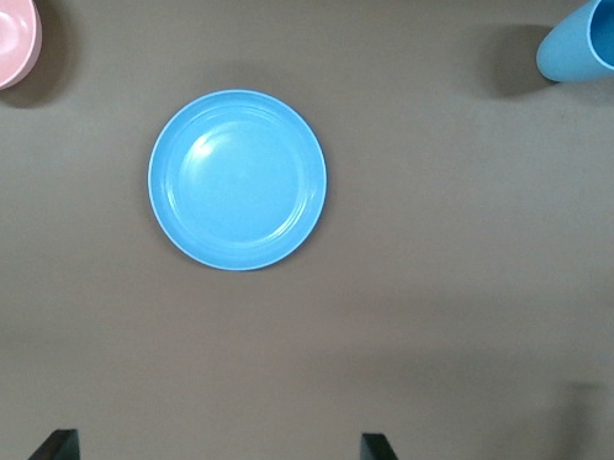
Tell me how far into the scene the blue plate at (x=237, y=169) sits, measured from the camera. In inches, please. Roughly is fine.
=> 21 in.
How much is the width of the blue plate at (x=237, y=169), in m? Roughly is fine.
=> 0.20 m.
